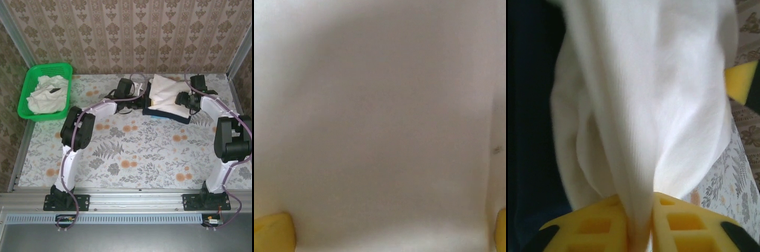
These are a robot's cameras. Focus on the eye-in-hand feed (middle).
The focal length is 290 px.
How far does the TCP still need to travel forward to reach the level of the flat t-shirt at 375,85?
24 millimetres

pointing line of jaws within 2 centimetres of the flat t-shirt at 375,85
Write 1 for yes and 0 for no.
0

